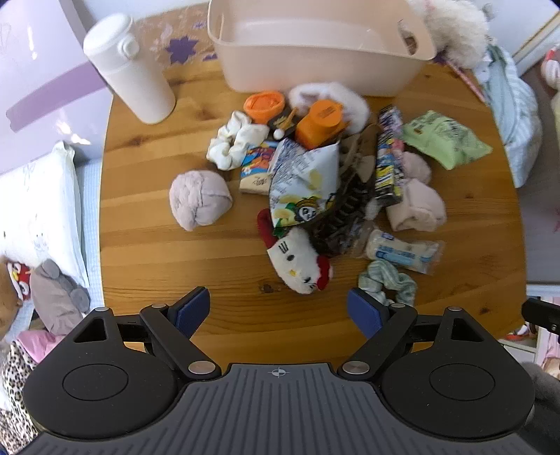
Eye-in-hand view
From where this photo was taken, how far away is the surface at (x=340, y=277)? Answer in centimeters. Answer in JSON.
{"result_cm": 28.7}
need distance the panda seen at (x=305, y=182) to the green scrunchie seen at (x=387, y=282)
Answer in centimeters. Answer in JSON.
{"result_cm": 17.3}
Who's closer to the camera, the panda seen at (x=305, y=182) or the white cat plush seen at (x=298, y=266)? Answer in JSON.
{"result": "panda"}
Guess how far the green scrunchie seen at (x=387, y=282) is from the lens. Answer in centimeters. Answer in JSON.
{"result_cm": 27.1}
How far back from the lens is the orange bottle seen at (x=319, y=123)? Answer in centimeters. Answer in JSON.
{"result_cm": 23.8}
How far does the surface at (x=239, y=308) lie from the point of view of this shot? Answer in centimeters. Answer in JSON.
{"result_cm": 28.1}
